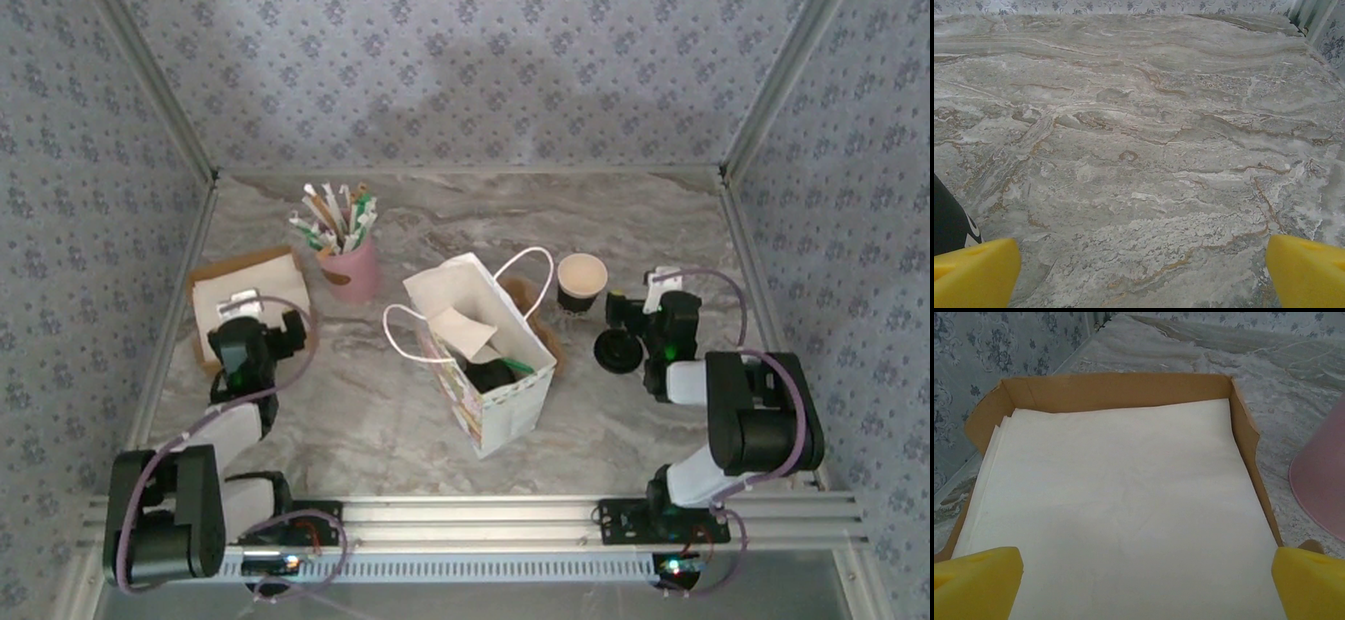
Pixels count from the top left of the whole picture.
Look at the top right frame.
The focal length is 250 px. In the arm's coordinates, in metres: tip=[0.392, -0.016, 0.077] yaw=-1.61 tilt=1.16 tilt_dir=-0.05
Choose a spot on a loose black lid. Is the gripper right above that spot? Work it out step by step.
Loose black lid: pixel (948, 224)
Where the gripper would land: (1141, 289)
Offset right in the image: about -0.085 m
Offset up in the image: about 0.015 m
Image right, in the arm's axes = (cos(yaw), sin(yaw)) = (cos(-1.61), sin(-1.61)) = (-0.039, -0.999)
Image up, in the arm's axes = (-sin(yaw), cos(yaw)) = (0.999, -0.039)
Move = offset right * image right + offset up * image up = -0.085 * (-0.039, -0.999) + 0.015 * (0.999, -0.039) = (0.018, 0.084) m
Target = tip + move = (0.392, -0.016) + (0.018, 0.084) = (0.410, 0.068) m
Length of the move = sqrt(0.018^2 + 0.084^2) = 0.086 m
Lined up (within 0.02 m)? 0.086 >= 0.02, so no
